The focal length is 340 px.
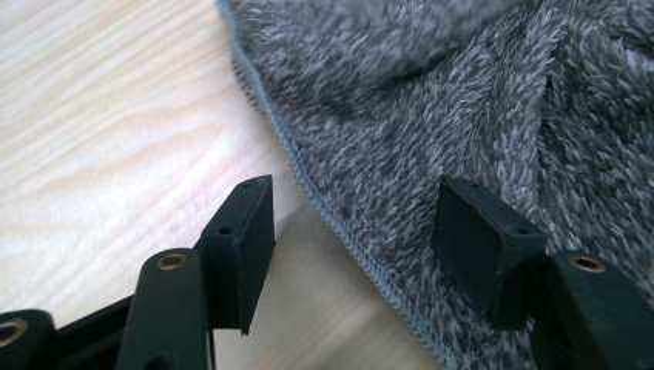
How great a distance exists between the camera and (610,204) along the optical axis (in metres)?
0.09

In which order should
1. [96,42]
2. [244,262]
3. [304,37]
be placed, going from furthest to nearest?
[96,42]
[304,37]
[244,262]

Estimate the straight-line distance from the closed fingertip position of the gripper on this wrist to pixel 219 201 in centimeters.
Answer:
4.7

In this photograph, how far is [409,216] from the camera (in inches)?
3.76

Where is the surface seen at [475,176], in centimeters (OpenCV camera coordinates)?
(4.4, -0.3, 9.9)

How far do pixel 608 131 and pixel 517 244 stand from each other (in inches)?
2.46

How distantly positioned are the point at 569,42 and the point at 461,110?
5.0 centimetres

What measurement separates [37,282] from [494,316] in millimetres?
136

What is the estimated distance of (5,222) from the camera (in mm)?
117

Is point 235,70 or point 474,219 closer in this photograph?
point 474,219

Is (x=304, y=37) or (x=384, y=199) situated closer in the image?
(x=384, y=199)

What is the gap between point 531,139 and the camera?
10.1 centimetres

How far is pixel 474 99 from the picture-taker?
0.368 ft

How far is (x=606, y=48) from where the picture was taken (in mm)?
109

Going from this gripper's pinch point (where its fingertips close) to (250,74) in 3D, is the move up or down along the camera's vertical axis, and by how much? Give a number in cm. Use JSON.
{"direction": "up", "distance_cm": 4.4}

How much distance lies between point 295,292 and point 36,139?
118 mm

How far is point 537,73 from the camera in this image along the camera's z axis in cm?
11.4

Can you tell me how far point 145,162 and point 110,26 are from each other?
75 mm

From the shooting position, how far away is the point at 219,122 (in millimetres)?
129

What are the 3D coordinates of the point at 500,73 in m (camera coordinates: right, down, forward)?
(0.062, -0.040, 0.118)

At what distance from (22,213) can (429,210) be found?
0.14m

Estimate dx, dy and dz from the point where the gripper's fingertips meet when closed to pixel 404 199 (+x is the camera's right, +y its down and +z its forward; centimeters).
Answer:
(1.3, -0.3, -1.7)

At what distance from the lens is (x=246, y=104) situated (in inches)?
5.18

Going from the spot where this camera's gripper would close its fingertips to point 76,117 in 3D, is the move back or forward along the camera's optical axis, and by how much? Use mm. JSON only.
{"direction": "forward", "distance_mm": 19}

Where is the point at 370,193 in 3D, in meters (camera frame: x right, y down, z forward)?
(0.013, 0.002, 0.097)

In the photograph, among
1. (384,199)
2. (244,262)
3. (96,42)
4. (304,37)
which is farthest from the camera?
(96,42)

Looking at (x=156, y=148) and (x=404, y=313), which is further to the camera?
(x=156, y=148)
